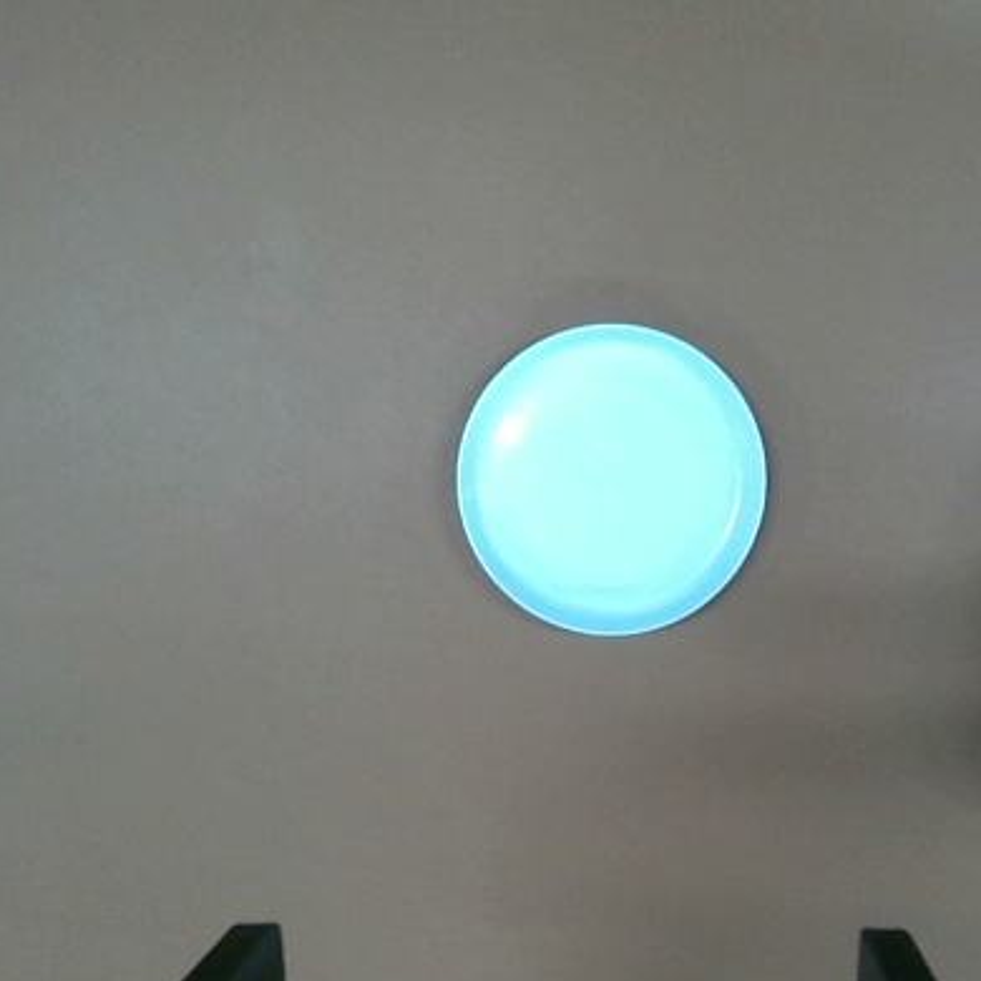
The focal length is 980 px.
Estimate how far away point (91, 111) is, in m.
0.564
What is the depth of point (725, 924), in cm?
64.9
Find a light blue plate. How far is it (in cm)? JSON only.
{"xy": [609, 466], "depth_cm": 59.8}
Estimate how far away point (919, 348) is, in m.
0.600
